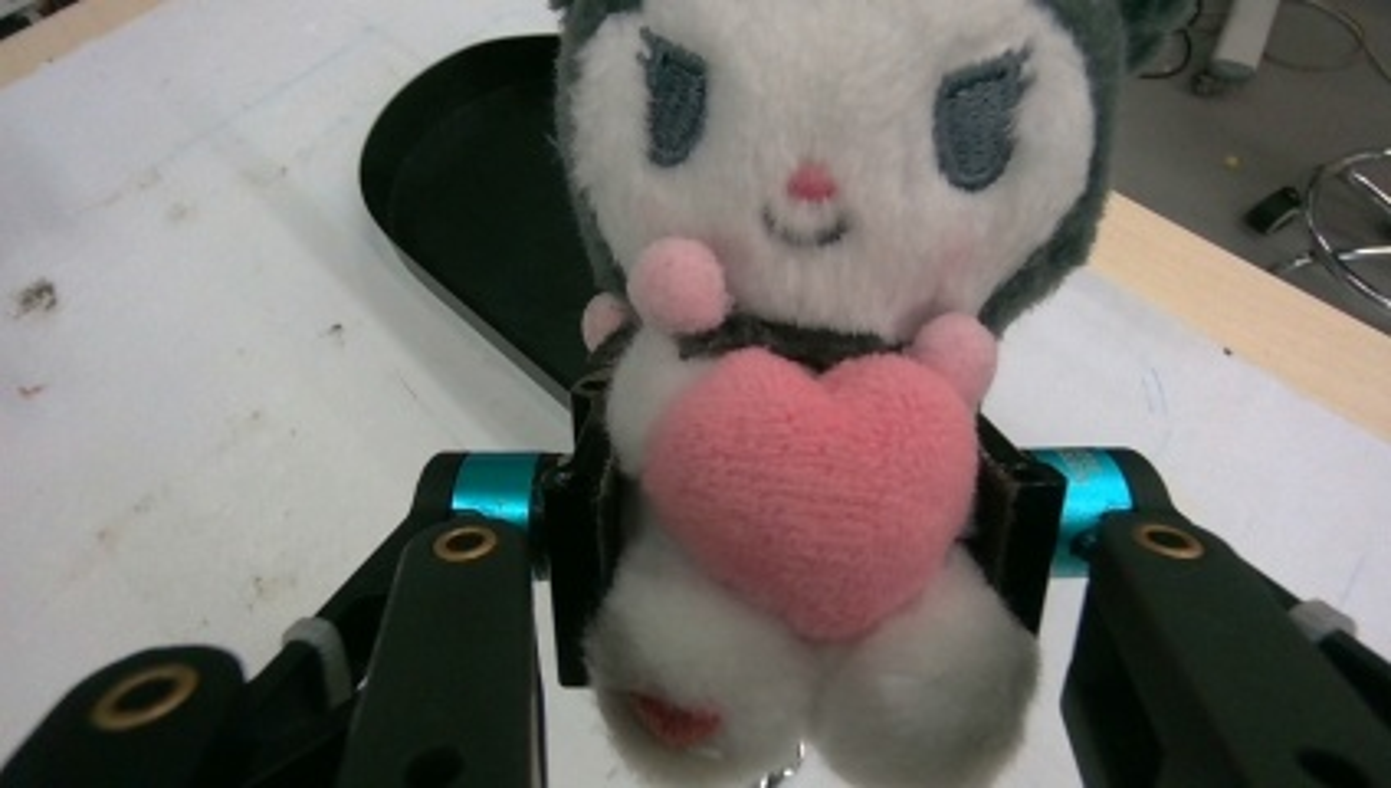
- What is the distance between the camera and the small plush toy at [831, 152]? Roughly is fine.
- 7 centimetres
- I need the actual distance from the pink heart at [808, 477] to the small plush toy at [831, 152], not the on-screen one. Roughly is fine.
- 3 centimetres
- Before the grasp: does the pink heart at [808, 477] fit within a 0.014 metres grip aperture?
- No
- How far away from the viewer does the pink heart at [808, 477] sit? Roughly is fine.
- 6 centimetres
